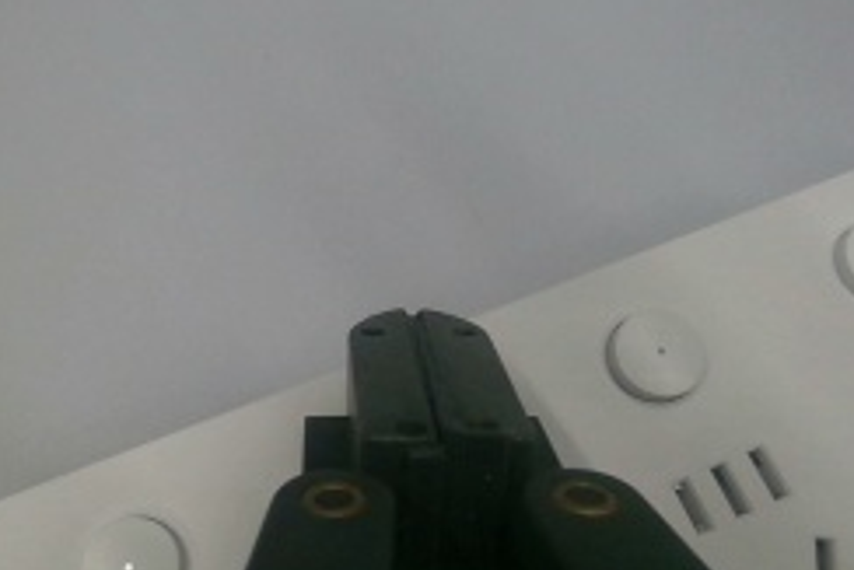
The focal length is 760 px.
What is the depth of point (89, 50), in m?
0.17
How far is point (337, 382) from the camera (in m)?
0.10
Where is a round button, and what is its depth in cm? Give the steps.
Pixel: (656, 351)
Edge pixels: (610, 356), (705, 356)
Apparent size = 705 − 610 = 95 px
Real size ≈ 1.4 cm
Depth = focal length × real size ÷ apparent size = 760 × 1.4 ÷ 95 = 11.2 cm
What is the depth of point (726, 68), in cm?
17.0
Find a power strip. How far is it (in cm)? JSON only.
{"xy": [806, 368], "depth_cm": 11.3}
